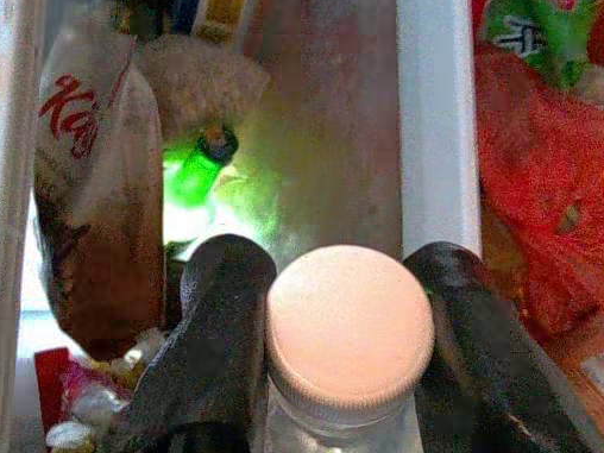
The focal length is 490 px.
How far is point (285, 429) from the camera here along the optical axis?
92 mm

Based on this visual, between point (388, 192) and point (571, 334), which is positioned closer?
point (388, 192)

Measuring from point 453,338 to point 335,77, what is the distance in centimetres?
22.3

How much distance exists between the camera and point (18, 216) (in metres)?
0.113

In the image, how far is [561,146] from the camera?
280 millimetres

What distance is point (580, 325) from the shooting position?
297 millimetres

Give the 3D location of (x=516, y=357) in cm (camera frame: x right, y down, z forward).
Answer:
(2.9, 1.7, 6.4)

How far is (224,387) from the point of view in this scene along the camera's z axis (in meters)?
0.059

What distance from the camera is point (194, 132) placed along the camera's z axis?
0.373m

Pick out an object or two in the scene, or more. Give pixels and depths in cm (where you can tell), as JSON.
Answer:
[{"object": "pale round cap", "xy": [348, 321], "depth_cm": 7.6}, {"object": "brown snack bag", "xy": [94, 197], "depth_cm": 34.3}, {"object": "green bottle", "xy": [201, 165]}]

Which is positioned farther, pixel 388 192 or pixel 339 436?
pixel 388 192

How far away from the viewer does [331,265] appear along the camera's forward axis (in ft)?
0.271

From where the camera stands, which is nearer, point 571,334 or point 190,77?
point 571,334

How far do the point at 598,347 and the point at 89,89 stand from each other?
370 millimetres

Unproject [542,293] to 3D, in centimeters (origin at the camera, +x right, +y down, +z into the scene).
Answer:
(14.7, 4.1, 29.5)

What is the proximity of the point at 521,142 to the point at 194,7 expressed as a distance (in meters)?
0.274

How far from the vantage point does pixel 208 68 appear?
0.378 metres

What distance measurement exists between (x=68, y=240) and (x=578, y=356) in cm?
34.3
